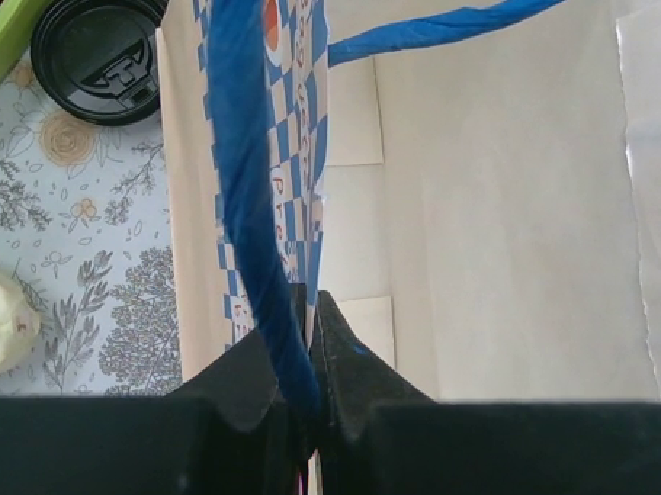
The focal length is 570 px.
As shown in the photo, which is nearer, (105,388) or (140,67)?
(140,67)

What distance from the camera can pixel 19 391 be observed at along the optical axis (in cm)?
40.4

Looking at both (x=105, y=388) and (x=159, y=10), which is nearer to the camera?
(x=159, y=10)

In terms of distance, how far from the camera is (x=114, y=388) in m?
0.41

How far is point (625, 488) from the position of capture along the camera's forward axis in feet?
0.10

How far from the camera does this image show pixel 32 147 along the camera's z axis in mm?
395

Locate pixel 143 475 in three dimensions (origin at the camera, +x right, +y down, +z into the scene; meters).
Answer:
(-0.010, 0.012, 0.030)

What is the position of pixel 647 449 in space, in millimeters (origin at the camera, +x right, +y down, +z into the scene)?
(18, 11, 32)

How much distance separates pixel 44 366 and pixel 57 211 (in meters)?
0.11

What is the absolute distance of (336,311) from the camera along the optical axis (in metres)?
0.12

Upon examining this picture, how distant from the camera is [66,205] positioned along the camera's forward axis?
1.309 feet

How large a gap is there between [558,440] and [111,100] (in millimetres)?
390

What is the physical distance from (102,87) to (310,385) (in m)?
0.35

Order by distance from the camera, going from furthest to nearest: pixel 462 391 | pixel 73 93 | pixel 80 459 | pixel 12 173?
pixel 12 173 > pixel 73 93 > pixel 462 391 > pixel 80 459

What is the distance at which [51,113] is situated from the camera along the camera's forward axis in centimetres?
39.4

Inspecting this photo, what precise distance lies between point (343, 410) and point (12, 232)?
399 mm

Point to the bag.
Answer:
(513,199)

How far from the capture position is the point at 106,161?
39.9 centimetres
